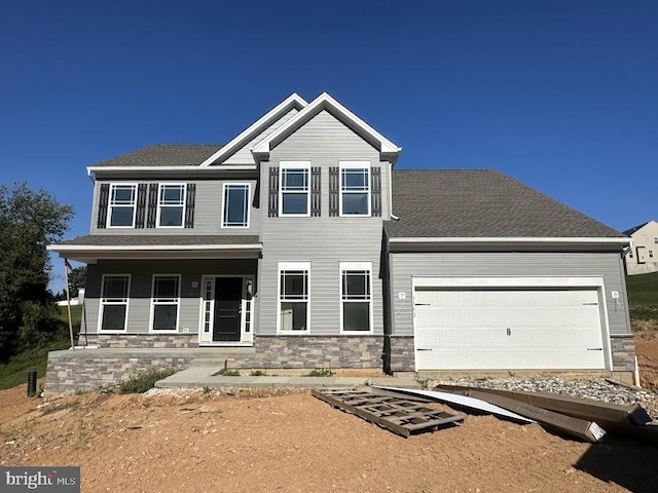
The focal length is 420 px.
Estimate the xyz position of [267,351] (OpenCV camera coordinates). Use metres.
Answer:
(-1.66, 2.85, 11.33)

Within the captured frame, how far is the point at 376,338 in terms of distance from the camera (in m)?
11.4

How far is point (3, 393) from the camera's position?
12633mm

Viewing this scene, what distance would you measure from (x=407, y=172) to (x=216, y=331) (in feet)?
30.4

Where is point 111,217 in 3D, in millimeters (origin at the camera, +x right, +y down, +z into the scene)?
(-7130, -961, 13719)

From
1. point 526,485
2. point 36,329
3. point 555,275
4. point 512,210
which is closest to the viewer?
point 526,485

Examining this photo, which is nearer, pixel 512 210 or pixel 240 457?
pixel 240 457

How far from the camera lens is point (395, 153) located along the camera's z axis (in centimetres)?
1230

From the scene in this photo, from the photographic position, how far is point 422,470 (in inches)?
184

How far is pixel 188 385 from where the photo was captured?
906 cm

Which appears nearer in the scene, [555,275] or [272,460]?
[272,460]

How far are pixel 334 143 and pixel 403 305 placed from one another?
5214 mm

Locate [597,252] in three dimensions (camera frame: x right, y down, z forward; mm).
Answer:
(7099, 149, 11047)

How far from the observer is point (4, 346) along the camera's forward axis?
17312mm

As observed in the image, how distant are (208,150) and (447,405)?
12.6 m

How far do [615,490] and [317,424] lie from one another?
3.72 m

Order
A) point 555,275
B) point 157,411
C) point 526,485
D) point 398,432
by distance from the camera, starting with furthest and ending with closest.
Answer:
point 555,275 → point 157,411 → point 398,432 → point 526,485

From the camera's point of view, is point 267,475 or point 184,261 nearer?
point 267,475

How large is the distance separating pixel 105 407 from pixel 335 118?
9.50m

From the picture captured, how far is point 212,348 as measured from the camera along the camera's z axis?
1250cm

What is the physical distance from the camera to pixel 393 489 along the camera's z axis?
4262 mm

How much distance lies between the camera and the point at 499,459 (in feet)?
16.3

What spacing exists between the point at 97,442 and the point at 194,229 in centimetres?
821
